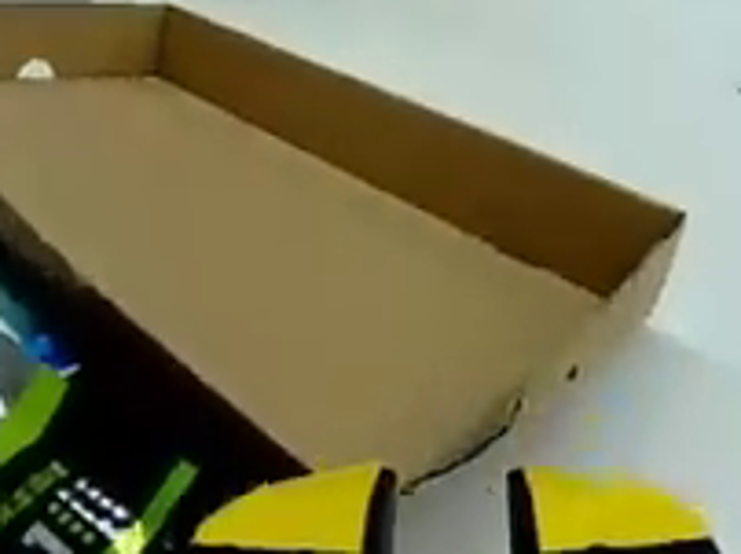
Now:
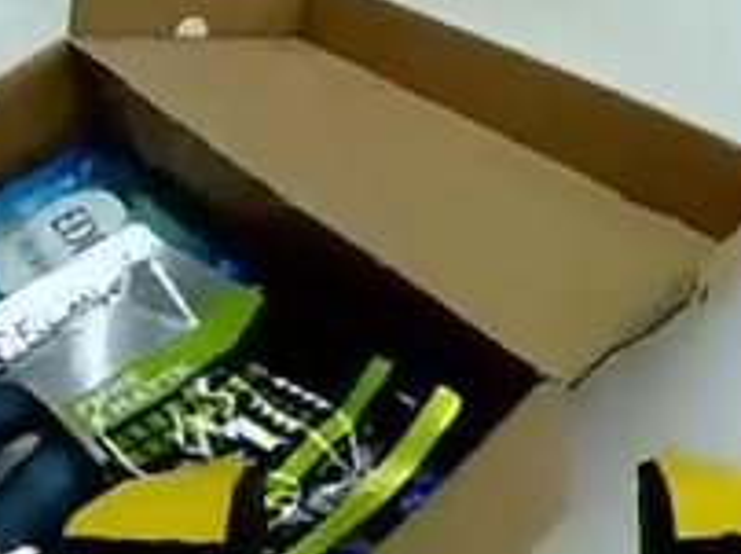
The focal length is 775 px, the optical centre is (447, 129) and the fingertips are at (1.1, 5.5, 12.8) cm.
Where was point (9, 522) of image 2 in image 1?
out of view
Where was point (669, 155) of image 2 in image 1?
[547, 202]
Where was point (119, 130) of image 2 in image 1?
out of view
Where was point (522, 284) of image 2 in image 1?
[371, 362]
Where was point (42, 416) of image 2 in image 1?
out of view
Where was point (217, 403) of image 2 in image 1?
[15, 506]
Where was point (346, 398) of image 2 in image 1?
[147, 506]
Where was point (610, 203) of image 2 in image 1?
[482, 258]
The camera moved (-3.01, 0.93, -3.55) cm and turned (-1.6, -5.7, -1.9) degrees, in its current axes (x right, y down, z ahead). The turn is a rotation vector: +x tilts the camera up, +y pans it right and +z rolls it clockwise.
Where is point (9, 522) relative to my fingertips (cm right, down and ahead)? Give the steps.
In image 1: out of view, so can't triangulate
Estimated depth ~ 16.6 cm
Right of the camera ~ -11.9 cm
Down from the camera ~ 10.7 cm
From the fingertips = (right, down, depth) - fingertips = (-11.9, 10.7, 16.6) - (1.1, 5.5, 12.8) = (-13.0, 5.2, 3.8) cm
If I closed now, would that point be between the fingertips? no
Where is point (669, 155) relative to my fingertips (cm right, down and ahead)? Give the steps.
In image 1: (547, 202)
Lens distortion: too large to triangulate
Estimated depth ~ 31.3 cm
Right of the camera ~ 9.2 cm
Down from the camera ~ 1.1 cm
From the fingertips = (right, down, depth) - fingertips = (9.2, 1.1, 31.3) - (1.1, 5.5, 12.8) = (8.1, -4.4, 18.5) cm
If I closed now, would that point be between the fingertips? no
